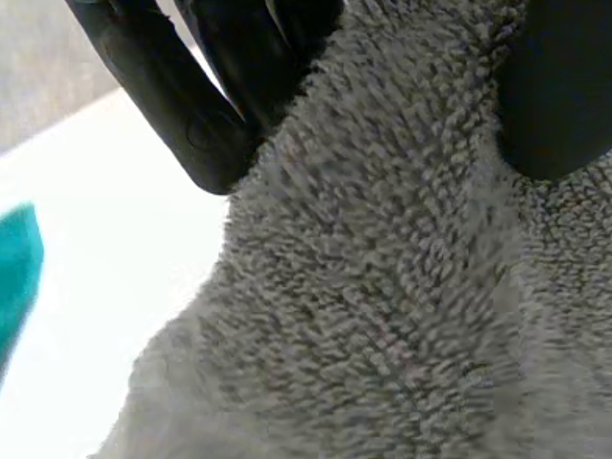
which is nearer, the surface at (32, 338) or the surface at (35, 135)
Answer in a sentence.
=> It looks like the surface at (32, 338) is nearer.
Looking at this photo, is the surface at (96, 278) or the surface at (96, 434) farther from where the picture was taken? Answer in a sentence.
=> It would be the surface at (96, 278).
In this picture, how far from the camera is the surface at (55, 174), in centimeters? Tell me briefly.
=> About 51.7cm.
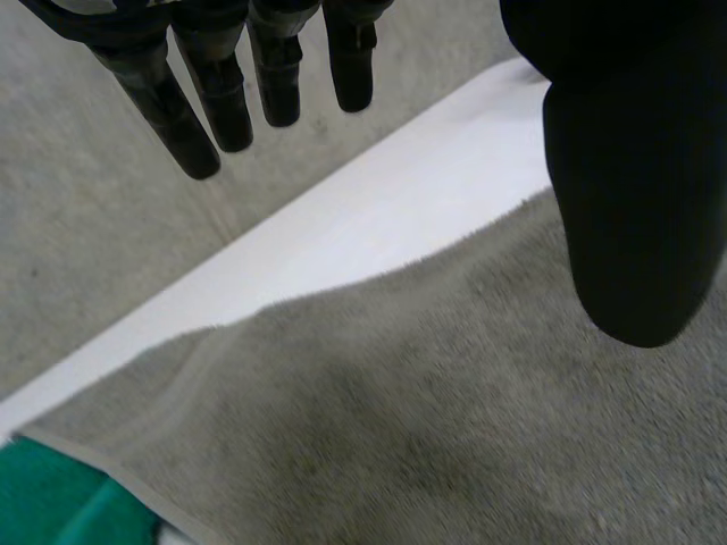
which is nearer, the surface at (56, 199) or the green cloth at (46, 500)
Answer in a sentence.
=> It looks like the green cloth at (46, 500) is nearer.
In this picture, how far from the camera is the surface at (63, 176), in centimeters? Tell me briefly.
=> About 49.4cm.
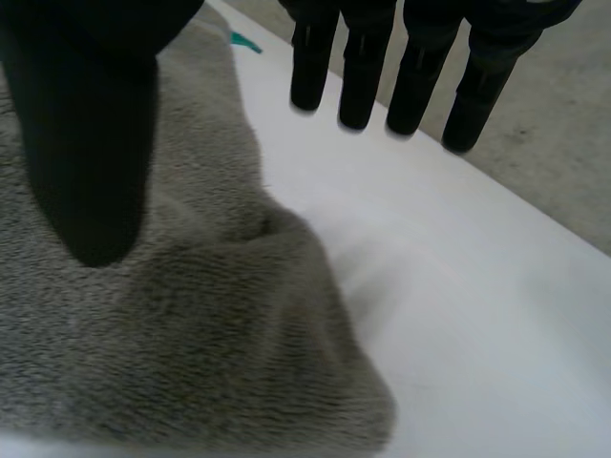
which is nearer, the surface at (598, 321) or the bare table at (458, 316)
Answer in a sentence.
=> It looks like the bare table at (458, 316) is nearer.
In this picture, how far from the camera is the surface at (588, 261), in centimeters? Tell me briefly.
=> About 47.1cm.
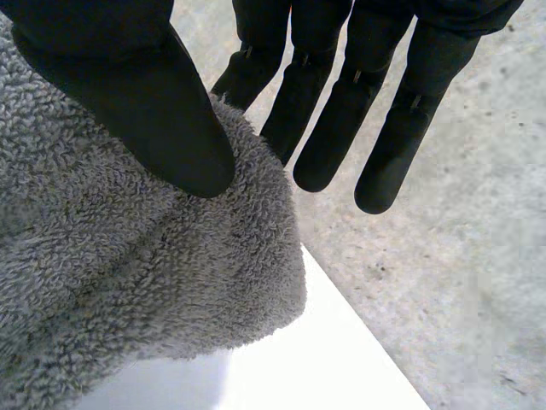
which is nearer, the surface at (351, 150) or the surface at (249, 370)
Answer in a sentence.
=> It looks like the surface at (249, 370) is nearer.
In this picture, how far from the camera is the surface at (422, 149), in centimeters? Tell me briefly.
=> About 49.4cm.
